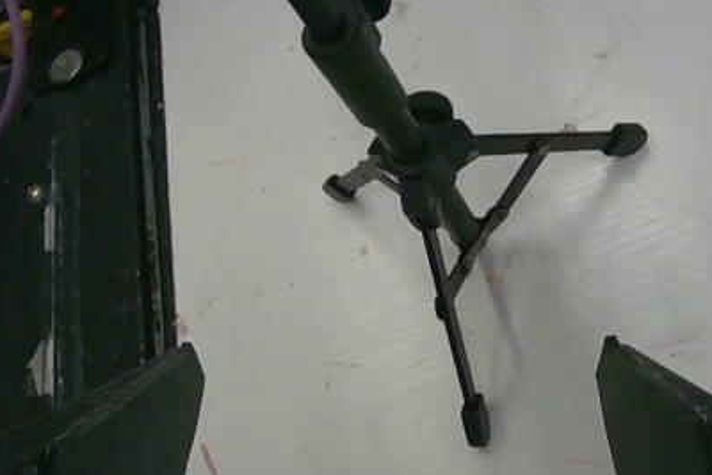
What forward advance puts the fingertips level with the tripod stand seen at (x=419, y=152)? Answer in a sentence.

The remaining forward travel before the fingers are even with the tripod stand seen at (x=419, y=152) is 11.3 centimetres.

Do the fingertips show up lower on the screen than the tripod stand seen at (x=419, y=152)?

Yes.

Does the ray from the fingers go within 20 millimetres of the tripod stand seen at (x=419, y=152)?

No

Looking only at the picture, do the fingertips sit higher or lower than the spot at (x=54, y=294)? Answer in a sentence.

The fingertips are lower in the picture.

